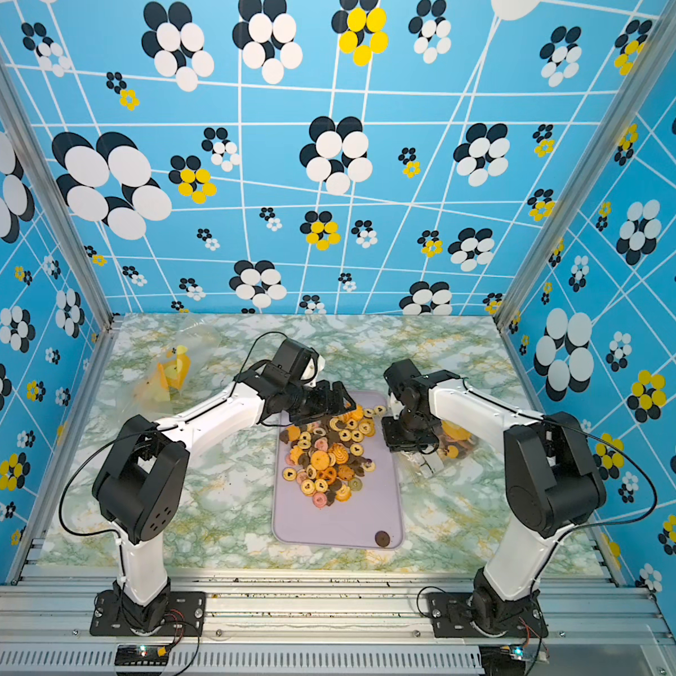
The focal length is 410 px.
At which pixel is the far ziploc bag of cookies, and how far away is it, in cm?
(184, 367), 102.6 cm
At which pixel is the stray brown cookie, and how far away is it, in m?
(382, 538), 0.832 m
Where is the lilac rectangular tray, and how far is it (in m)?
(299, 521), 0.854 m
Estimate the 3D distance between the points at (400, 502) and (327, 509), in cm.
15.4
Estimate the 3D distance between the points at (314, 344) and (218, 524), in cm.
54.1
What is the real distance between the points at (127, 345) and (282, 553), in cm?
70.0
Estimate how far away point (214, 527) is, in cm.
85.5
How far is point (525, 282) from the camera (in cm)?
112.7
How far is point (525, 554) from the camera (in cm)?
56.3
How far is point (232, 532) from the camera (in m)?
0.85
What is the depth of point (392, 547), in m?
0.83
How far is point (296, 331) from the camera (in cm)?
120.3
